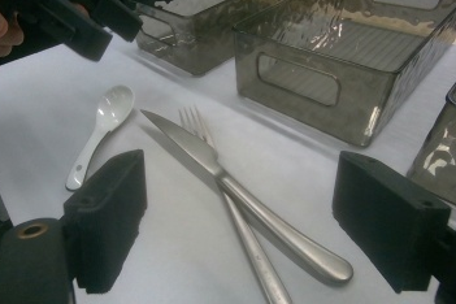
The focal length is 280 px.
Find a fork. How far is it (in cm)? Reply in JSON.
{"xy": [192, 121], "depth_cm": 29.8}
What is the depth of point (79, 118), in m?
0.323
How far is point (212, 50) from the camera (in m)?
0.351
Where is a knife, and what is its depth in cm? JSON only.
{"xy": [316, 257], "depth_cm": 18.2}
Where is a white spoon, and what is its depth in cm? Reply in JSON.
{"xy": [116, 105], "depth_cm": 31.9}
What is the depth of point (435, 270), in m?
0.065
